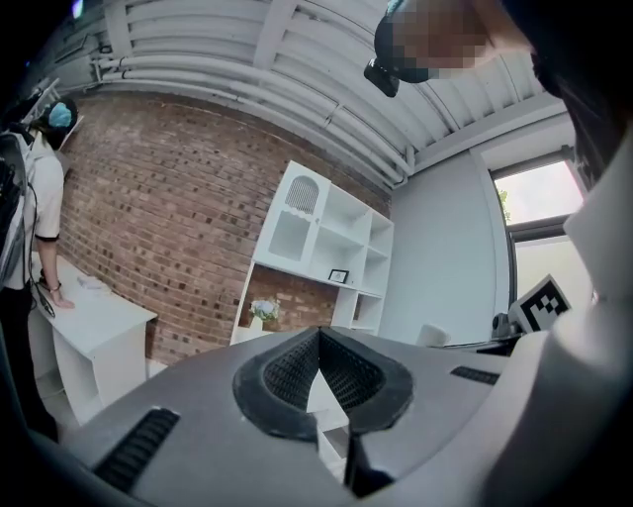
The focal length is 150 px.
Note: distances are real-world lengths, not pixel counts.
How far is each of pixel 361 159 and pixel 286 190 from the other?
1005mm

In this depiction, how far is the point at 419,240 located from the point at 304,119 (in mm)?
1563

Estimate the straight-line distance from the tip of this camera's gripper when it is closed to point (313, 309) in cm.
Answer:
109.5

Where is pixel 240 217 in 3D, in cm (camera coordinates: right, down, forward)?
(-53.1, -23.8, 96.0)

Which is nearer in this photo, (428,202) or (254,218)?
(254,218)

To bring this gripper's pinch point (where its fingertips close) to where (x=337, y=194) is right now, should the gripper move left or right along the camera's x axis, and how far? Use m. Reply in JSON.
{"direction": "right", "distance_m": 0.142}

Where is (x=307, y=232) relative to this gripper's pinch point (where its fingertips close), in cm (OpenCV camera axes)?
(-6.4, -16.2, 72.2)

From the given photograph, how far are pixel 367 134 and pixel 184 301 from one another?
1.853 meters

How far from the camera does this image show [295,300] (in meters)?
1.071

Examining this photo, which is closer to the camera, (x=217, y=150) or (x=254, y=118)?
(x=217, y=150)

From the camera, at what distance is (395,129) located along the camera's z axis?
1226 mm

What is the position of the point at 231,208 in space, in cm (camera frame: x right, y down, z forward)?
(-59.2, -30.0, 93.5)

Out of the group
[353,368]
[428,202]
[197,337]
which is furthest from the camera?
[428,202]

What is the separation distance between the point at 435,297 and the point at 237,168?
1886 mm

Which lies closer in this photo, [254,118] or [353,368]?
[353,368]

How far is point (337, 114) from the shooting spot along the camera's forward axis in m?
0.928

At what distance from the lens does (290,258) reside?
2.554ft

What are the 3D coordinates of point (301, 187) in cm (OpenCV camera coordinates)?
(-9.5, -38.1, 84.6)

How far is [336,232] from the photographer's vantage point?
3.094 feet

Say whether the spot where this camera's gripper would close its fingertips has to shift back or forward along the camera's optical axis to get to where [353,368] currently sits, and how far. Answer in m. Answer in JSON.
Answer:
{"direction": "back", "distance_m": 0.040}

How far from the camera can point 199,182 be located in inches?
32.86

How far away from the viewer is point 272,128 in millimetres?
1122

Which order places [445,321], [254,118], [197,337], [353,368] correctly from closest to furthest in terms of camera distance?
[353,368] < [197,337] < [445,321] < [254,118]

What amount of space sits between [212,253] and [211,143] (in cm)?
88.0

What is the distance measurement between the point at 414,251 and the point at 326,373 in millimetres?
1560

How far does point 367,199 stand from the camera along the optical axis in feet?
5.073

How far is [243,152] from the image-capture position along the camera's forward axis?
0.993m
